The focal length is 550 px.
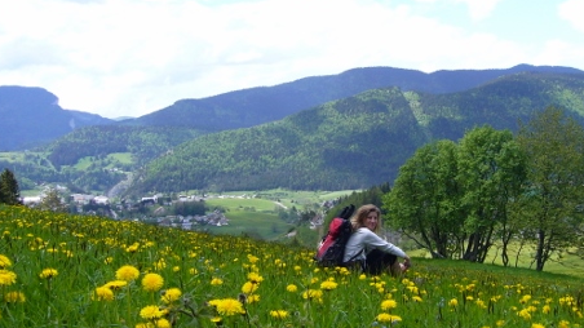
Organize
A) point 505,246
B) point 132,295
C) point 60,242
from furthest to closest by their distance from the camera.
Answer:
point 505,246
point 60,242
point 132,295

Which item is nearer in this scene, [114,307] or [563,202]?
[114,307]

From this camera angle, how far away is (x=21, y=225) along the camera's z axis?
7.59 meters

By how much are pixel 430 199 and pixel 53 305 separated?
50189mm

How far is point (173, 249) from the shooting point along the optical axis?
7.59 metres

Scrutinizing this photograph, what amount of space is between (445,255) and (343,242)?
46.9 m

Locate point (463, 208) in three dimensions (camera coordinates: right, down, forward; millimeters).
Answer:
(15409, 4016, 48874)

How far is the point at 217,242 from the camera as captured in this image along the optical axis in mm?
11084

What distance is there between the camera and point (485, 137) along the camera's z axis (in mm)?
47562

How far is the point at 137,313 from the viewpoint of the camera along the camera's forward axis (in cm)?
310

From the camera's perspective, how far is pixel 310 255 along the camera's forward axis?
11661 millimetres

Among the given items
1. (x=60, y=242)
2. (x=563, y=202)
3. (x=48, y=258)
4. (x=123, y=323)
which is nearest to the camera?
(x=123, y=323)

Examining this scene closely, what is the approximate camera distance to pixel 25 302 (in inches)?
129

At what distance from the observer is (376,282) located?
6267 millimetres

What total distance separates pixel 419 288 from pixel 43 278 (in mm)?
4117

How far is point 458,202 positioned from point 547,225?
8996 mm

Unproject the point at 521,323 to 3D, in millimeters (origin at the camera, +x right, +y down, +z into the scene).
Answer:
(1904, 1325, 4464)

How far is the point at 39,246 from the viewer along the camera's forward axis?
5550mm

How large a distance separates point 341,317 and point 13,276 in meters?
2.17

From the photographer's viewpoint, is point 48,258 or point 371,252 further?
point 371,252

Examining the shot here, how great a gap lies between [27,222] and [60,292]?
5402 mm

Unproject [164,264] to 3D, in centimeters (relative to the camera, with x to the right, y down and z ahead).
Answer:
(-122, 96, 531)

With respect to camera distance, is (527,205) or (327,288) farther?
(527,205)
